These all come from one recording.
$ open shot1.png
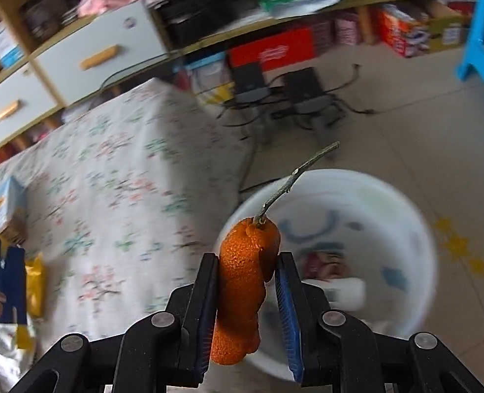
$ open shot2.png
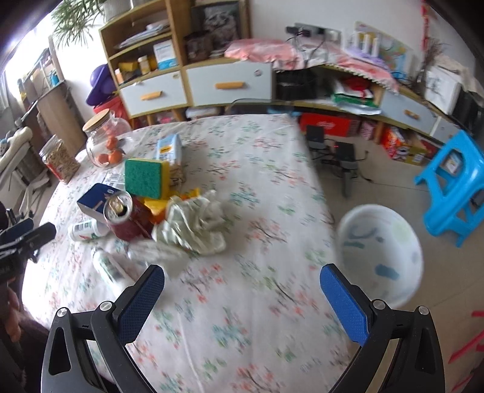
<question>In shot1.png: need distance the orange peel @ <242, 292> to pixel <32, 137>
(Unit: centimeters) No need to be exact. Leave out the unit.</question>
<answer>118</answer>
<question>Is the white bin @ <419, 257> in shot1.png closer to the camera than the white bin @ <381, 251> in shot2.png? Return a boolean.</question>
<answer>true</answer>
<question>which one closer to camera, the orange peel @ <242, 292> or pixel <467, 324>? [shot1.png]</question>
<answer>orange peel @ <242, 292></answer>
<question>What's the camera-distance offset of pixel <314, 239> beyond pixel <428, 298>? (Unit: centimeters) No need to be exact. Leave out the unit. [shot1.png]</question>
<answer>18</answer>
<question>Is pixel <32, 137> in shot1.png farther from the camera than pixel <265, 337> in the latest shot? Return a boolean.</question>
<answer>true</answer>
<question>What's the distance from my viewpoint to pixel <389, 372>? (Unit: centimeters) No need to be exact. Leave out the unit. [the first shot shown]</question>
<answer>6</answer>
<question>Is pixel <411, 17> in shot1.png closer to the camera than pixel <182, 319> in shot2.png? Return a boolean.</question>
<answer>false</answer>
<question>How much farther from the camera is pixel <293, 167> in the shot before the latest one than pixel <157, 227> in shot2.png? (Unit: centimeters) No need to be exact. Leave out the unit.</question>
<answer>47</answer>
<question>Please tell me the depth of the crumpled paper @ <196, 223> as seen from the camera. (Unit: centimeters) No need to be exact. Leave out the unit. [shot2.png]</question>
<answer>23</answer>
